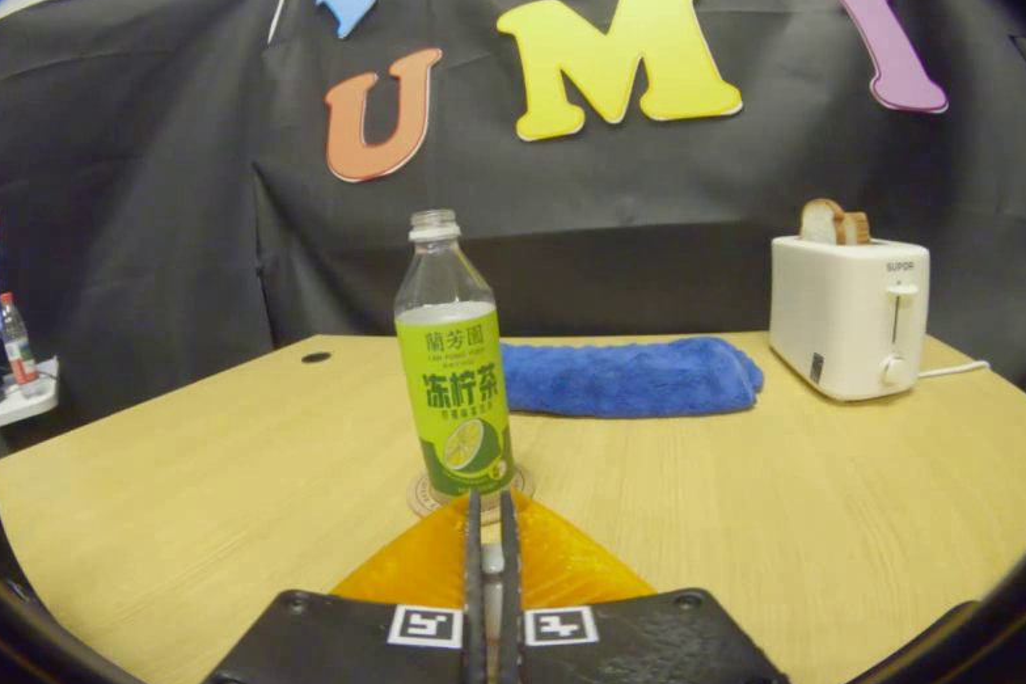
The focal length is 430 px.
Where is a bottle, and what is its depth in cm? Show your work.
Location: (446, 302)
Opposite edges: (402, 360), (498, 344)
Size in pixels = √((498 - 402)² + (360 - 344)²) = 97 px
True size ≈ 5.4 cm
Distance from the camera = focal length × true size / size in pixels = 430 × 5.4 / 97 = 23.9 cm
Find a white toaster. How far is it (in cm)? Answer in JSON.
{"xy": [848, 288], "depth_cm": 26.3}
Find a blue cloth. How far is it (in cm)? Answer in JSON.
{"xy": [691, 376], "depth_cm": 41.0}
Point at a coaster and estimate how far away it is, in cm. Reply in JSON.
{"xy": [422, 498], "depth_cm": 28.2}
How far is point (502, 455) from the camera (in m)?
0.256
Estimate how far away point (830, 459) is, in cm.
22.4
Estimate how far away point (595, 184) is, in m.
0.566
